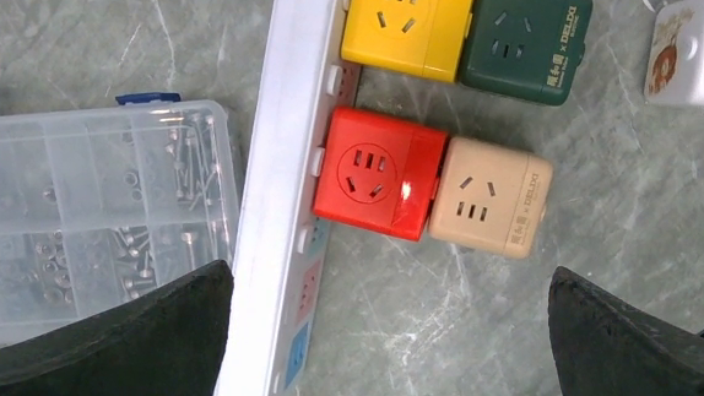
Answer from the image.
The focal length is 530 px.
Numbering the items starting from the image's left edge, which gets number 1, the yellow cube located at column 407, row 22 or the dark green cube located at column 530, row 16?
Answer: The yellow cube.
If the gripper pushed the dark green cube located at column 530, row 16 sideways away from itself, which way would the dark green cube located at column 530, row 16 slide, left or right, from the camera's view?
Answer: Right.
